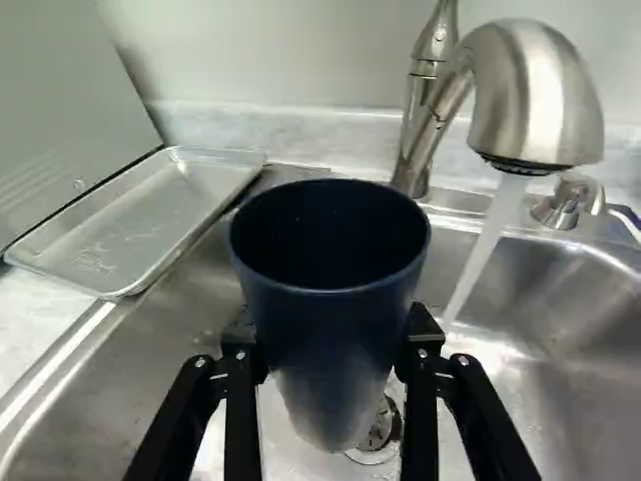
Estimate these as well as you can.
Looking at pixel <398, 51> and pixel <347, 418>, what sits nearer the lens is pixel <347, 418>.
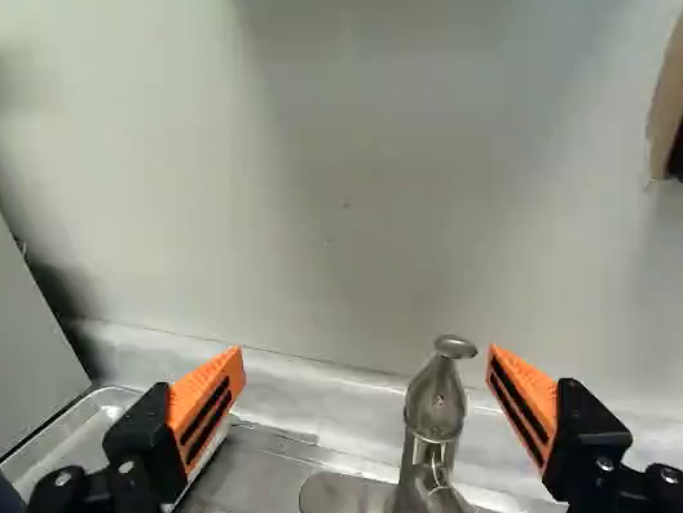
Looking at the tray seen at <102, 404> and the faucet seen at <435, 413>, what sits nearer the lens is the faucet.
